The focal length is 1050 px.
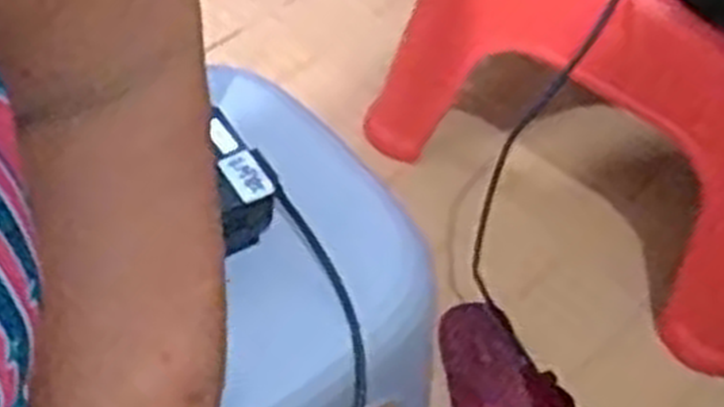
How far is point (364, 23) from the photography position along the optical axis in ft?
4.172

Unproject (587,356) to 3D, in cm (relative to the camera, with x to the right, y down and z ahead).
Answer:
(22.0, 15.1, 107.6)

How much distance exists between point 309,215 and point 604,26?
33.2 cm

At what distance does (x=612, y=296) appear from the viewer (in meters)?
1.058

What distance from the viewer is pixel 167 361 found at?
11.19 inches

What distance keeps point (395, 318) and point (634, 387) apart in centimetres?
50.1

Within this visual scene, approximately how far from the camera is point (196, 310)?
0.964 ft

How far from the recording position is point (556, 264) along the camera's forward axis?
108.5 centimetres

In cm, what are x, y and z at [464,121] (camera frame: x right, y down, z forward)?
(10.5, -8.6, 112.7)

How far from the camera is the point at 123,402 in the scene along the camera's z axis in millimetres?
275

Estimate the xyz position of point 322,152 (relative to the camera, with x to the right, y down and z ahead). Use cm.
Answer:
(-2.5, -3.2, 65.6)

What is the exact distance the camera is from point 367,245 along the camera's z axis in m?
0.624

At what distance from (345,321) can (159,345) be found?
330 millimetres

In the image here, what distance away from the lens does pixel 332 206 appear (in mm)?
631

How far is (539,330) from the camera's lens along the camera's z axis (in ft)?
3.597
